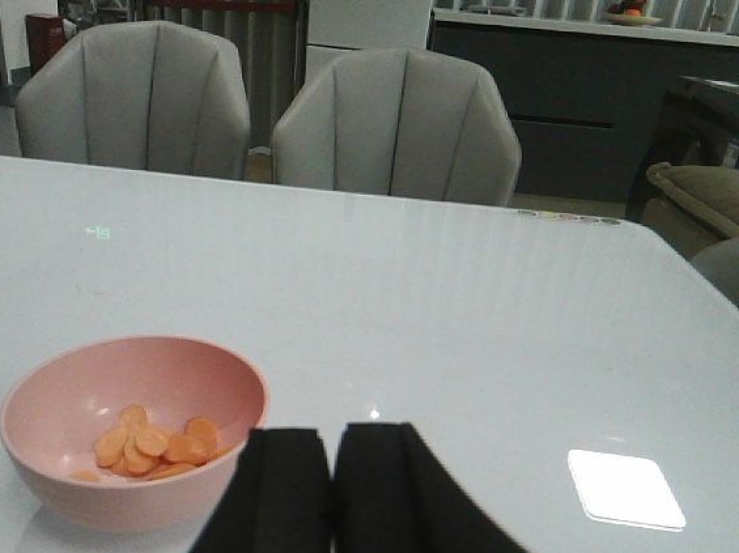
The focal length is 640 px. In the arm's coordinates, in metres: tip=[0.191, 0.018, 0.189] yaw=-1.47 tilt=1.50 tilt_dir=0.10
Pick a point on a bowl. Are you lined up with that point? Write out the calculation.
Bowl: at (68, 402)
Spot straight below the gripper: (333, 474)
Gap right in the picture ≈ -0.141 m
Gap up in the picture ≈ 0.214 m
Picture right, in the arm's axes = (cos(yaw), sin(yaw)) = (cos(-1.47), sin(-1.47)) = (0.101, -0.995)
Picture up, in the arm's axes = (-sin(yaw), cos(yaw)) = (0.995, 0.101)
Move = gap right × picture right + gap up × picture up = -0.141 × (0.101, -0.995) + 0.214 × (0.995, 0.101) = (0.199, 0.162) m
Goal = tip + move = (0.191, 0.018) + (0.199, 0.162) = (0.390, 0.180) m
Length of the move = √(0.199² + 0.162²) = 0.257 m
Lined up (within 0.02 m)? 0.257 ≥ 0.02, so no
